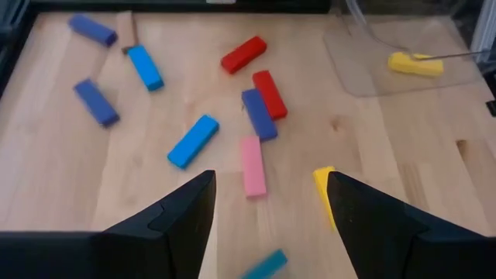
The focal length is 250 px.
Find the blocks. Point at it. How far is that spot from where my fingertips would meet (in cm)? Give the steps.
Where the fingertips would meet: at (273, 185), depth ≈ 11.0 cm
Blocks: at (192, 141), depth ≈ 31.3 cm
Forward = object depth - fingertip depth = 31.3 - 11.0 = 20.3 cm
Right of the fingertips ≈ -8.1 cm
Down from the fingertips ≈ -2.0 cm
Straight-line distance = √(forward² + right² + down²) = √(20.3² + (-8.1)² + (-2.0)²) = 21.9 cm
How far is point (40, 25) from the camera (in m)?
0.40
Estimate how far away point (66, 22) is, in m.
0.40
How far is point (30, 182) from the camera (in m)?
0.30
